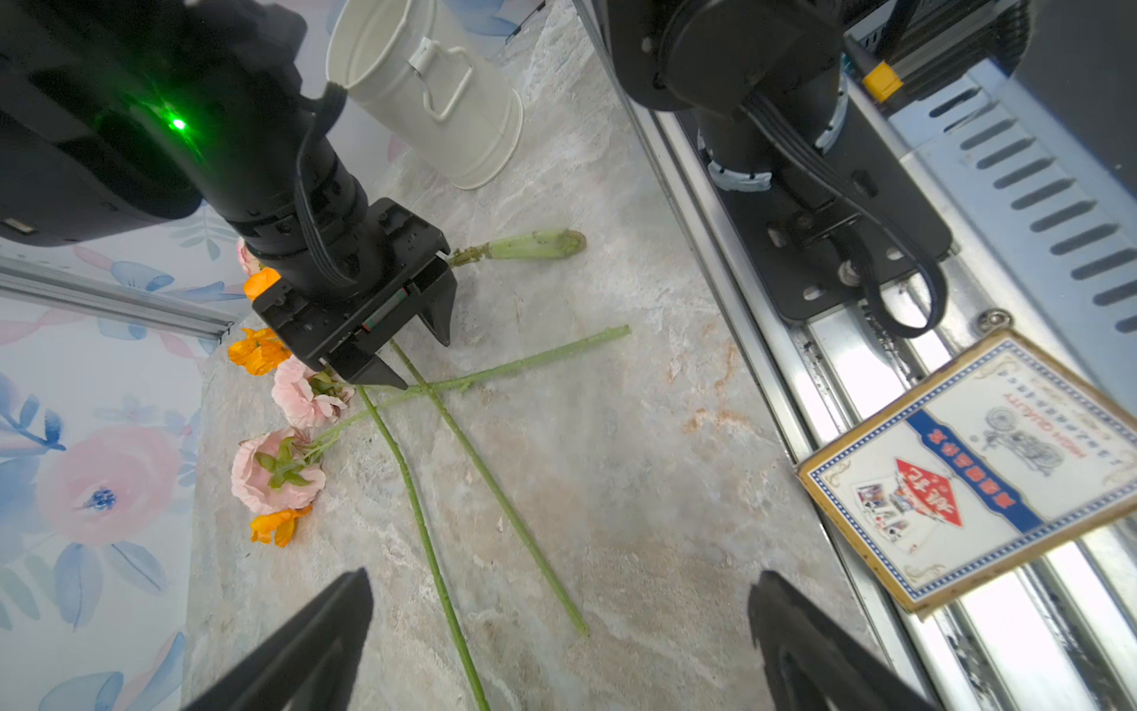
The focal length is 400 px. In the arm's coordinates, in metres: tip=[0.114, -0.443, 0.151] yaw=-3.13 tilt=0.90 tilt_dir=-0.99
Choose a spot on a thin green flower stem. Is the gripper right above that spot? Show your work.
Thin green flower stem: pixel (471, 452)
Going straight down, the gripper lands at: (706, 530)
Offset right in the picture ≈ -0.164 m
Offset up in the picture ≈ 0.042 m
Picture right, in the arm's axes = (cos(yaw), sin(yaw)) = (cos(-3.13), sin(-3.13)) = (-1.000, -0.012)
Picture up, in the arm's axes = (-sin(yaw), cos(yaw)) = (0.012, -1.000)
Move = offset right × picture right + offset up × picture up = -0.164 × (-1.000, -0.012) + 0.042 × (0.012, -1.000) = (0.165, -0.040) m
New position = tip + move = (0.114, -0.443) + (0.165, -0.040) = (0.279, -0.483) m
Distance to move = √(0.165² + (-0.040)²) = 0.170 m
Lined up (within 0.02 m)? 0.170 ≥ 0.02, so no
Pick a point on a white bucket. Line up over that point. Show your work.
White bucket: pixel (444, 99)
Going straight down, the gripper lands at: (706, 530)
Offset right in the picture ≈ -0.132 m
Offset up in the picture ≈ 0.265 m
Picture right, in the arm's axes = (cos(yaw), sin(yaw)) = (cos(-3.13), sin(-3.13)) = (-1.000, -0.012)
Picture up, in the arm's axes = (-sin(yaw), cos(yaw)) = (0.012, -1.000)
Move = offset right × picture right + offset up × picture up = -0.132 × (-1.000, -0.012) + 0.265 × (0.012, -1.000) = (0.135, -0.263) m
New position = tip + move = (0.114, -0.443) + (0.135, -0.263) = (0.249, -0.706) m
Distance to move = √(0.135² + (-0.263)²) = 0.296 m
Lined up before the move (within 0.02 m)? 0.296 ≥ 0.02, so no
